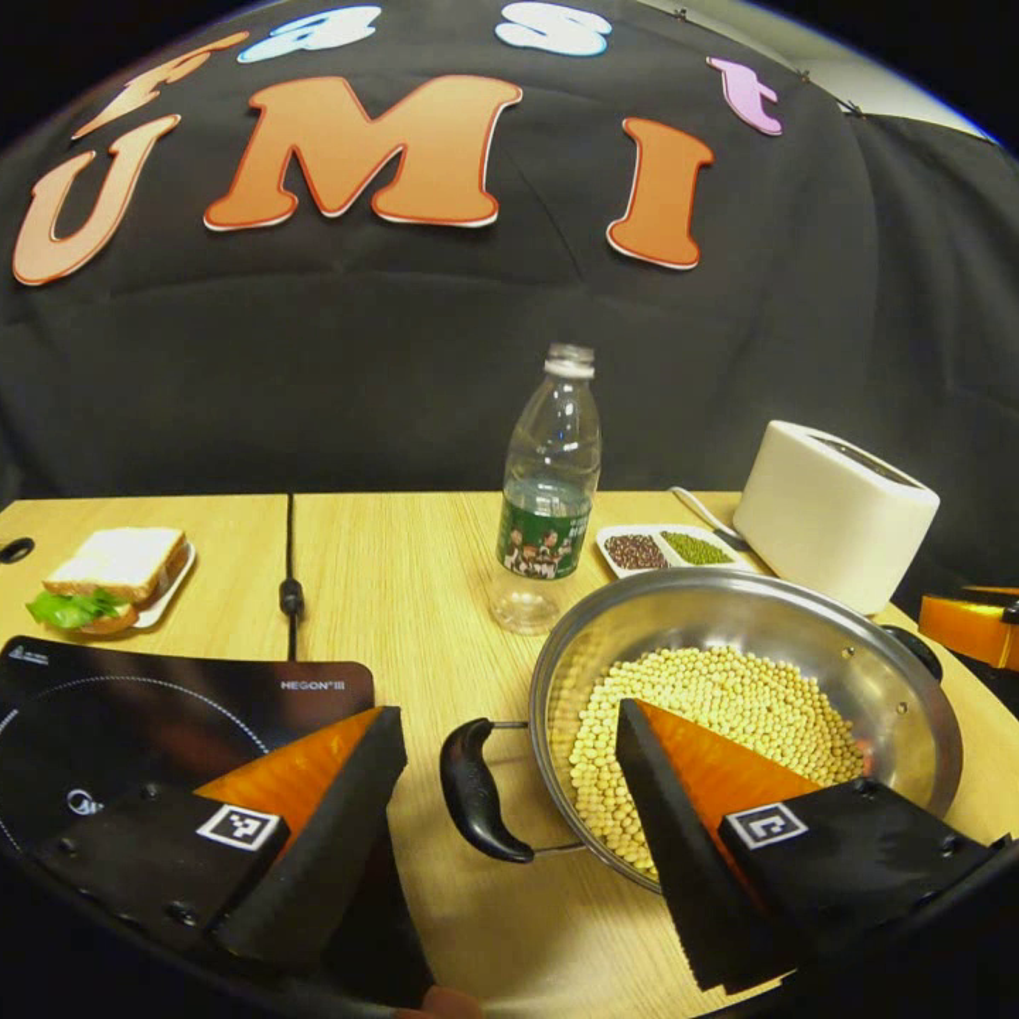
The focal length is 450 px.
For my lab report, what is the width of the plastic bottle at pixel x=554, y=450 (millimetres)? about 54 millimetres
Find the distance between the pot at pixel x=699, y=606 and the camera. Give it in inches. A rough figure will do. about 11 inches
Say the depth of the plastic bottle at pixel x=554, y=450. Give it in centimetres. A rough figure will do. about 25 centimetres
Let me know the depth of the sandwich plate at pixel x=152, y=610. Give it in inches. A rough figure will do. about 10 inches
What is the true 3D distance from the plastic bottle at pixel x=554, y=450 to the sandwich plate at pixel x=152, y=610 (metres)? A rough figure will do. about 0.32 metres
